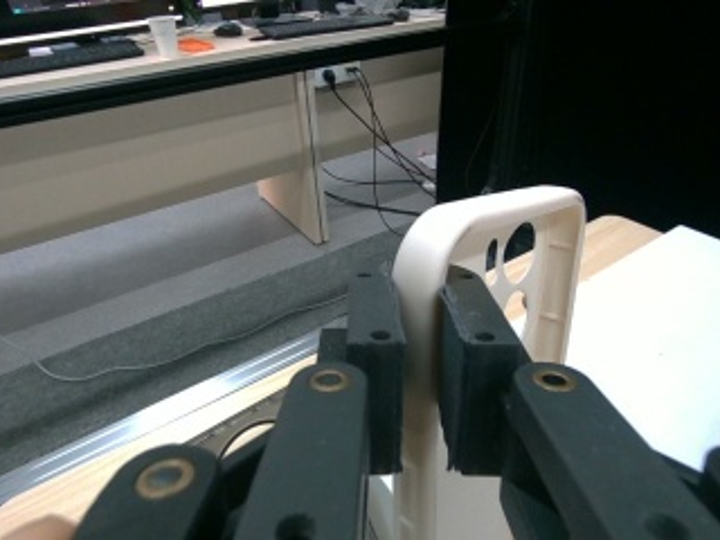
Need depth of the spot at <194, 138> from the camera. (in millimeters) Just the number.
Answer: 1513
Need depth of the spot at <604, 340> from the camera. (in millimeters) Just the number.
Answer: 471
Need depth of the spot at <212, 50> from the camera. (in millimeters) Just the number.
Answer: 1383
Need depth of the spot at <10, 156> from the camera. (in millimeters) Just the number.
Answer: 1288
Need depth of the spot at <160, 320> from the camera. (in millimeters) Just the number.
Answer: 1631
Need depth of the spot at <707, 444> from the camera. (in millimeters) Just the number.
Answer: 372
